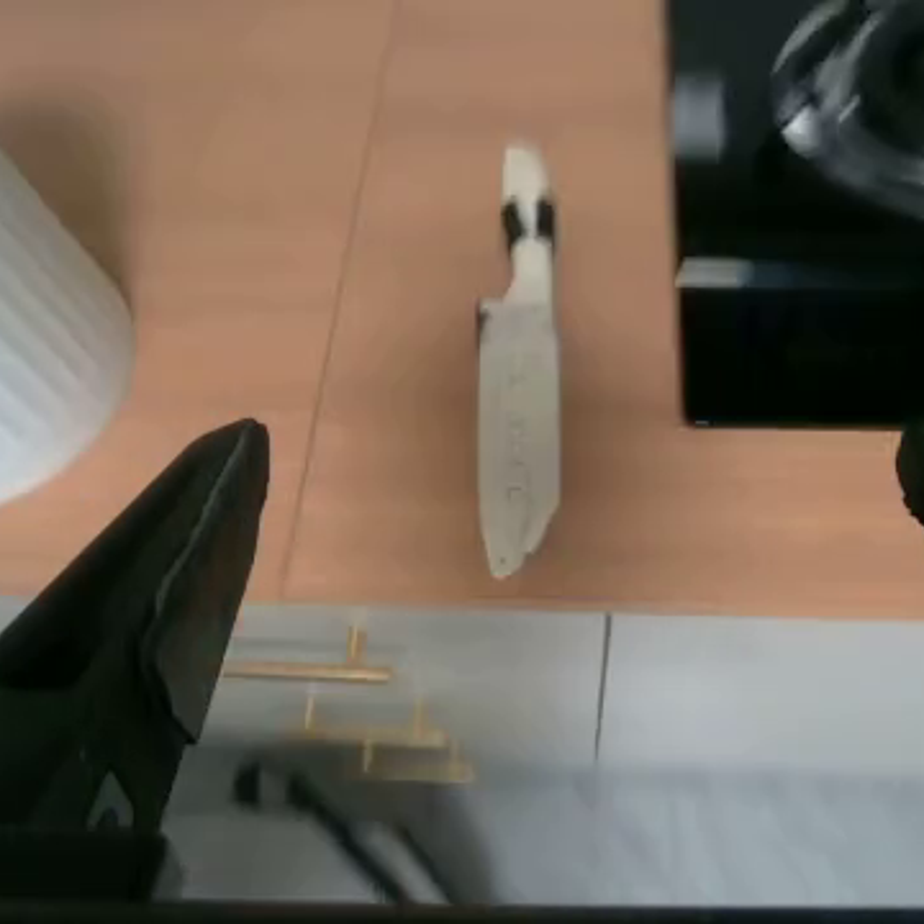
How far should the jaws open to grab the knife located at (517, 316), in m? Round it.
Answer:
Roughly 0.04 meters.
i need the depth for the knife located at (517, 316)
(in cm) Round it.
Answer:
Estimated at 43 centimeters.
